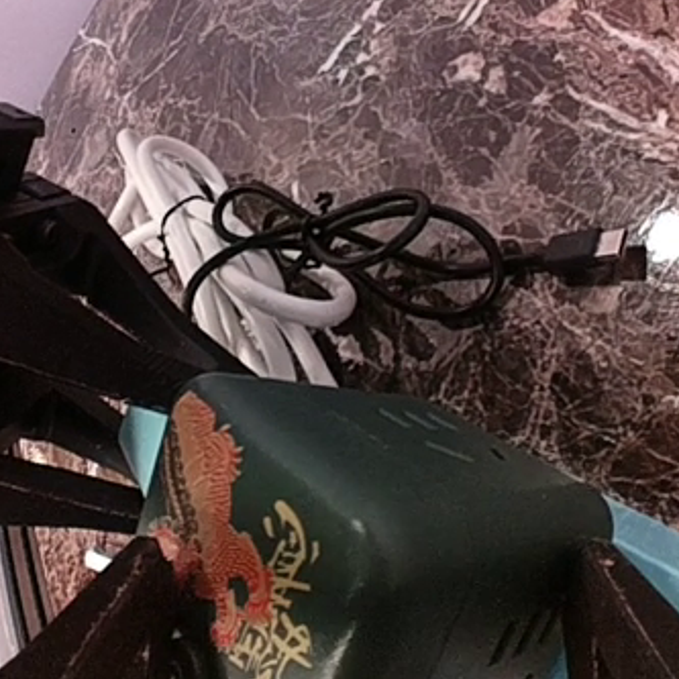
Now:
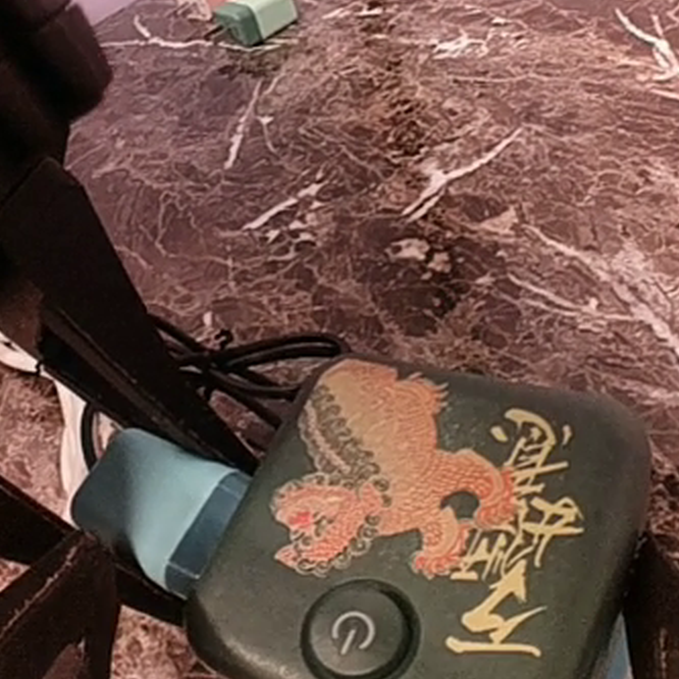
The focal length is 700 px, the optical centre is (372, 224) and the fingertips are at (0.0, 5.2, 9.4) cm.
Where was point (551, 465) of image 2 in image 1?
[298, 583]
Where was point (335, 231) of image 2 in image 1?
[396, 58]
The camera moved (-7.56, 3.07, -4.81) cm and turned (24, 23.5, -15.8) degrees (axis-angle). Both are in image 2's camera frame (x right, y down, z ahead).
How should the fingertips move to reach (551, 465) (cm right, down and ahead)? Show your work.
Same point in image 1: (298, 583)
Lens distortion: large, but it mostly cancels out here
With the camera's turn undone = (298, 583) rotated by (-24, -23.5, 15.8) degrees = (-388, 1143)
Shift in x = -388 − 551 = -939 px
Pixels from centre = -388 − 372 = -760 px
Depth = (focal length × move right − pixels from centre × move ahead) ÷ shift = (700 × (-7.56) − (-760) × (-4.81)) ÷ (-939) = (-5292 − 3655.6) ÷ (-939) = -8947.6 ÷ (-939) = 9.5 cm
Right of the camera ≈ 2.6 cm
Down from the camera ≈ 3.5 cm
Offset = (right, down, depth) − fingertips = (2.6, 3.5, 9.5) − (0.0, 5.2, 9.4) = (2.6, -1.7, 0.1) cm
Between the fingers? maybe
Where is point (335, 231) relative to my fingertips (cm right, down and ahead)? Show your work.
Same point in image 1: (396, 58)
Lens distortion: small
With the camera's turn undone = (396, 58) rotated by (-24, -23.5, 15.8) degrees = (102, 326)
Shift in x = 102 − 335 = -233 px
Pixels from centre = 102 − 372 = -270 px
Depth = (focal length × move right − pixels from centre × move ahead) ÷ shift = (700 × (-7.56) − (-270) × (-4.81)) ÷ (-233) = (-5292 − 1298.7) ÷ (-233) = -6590.7 ÷ (-233) = 28.3 cm
Right of the camera = (x − centre x) × depth ÷ focal length = (335 − 372) × 28.3 ÷ 700 = -1.5 cm
Down from the camera = (y − centre y) × depth ÷ focal length = (231 − 224) × 28.3 ÷ 700 = 0.3 cm
Offset = (right, down, depth) − fingertips = (-1.5, 0.3, 28.3) − (0.0, 5.2, 9.4) = (-1.5, -4.9, 18.9) cm
Between the fingers? no
